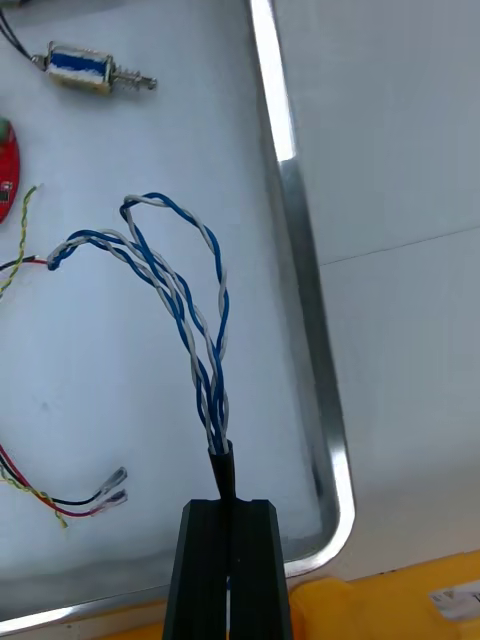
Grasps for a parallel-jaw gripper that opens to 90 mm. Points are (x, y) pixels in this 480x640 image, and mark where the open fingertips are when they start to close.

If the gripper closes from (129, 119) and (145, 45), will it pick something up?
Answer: No

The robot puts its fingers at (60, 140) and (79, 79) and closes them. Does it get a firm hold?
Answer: No

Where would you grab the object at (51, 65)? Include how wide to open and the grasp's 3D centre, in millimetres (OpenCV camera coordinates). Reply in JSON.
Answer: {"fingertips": [[94, 113], [101, 37]], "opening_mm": 37, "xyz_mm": [-69, -125, 201]}

